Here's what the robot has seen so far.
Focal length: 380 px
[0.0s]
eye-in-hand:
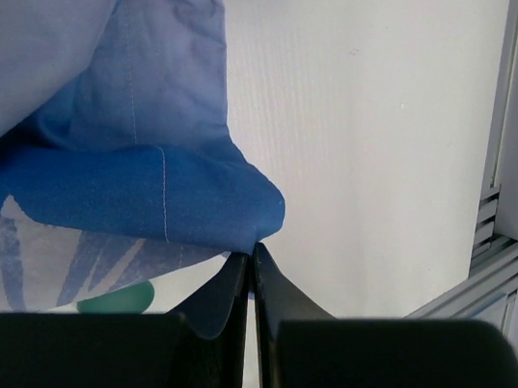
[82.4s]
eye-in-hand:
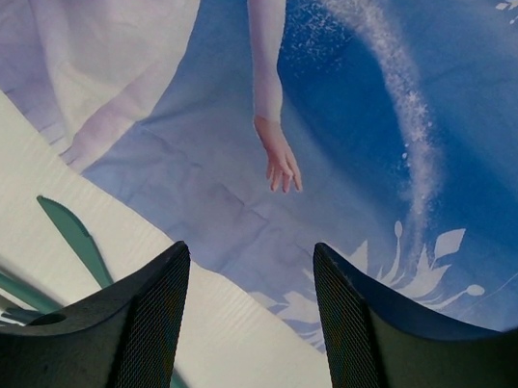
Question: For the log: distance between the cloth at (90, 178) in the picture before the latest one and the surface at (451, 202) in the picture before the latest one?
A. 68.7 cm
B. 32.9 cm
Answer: B

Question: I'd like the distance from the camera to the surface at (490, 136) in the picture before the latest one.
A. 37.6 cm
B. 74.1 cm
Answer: A

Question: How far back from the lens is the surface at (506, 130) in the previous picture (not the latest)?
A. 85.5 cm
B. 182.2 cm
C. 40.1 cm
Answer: C

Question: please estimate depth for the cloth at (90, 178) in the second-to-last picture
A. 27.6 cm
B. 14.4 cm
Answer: B

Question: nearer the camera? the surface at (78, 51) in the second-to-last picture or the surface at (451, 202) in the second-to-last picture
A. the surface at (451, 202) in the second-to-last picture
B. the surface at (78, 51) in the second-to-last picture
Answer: B

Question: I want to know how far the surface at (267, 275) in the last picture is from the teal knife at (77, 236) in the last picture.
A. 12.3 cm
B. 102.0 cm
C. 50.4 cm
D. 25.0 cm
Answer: A

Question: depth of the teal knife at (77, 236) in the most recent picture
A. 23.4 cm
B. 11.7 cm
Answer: A

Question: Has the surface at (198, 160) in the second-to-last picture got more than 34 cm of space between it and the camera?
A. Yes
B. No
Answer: B

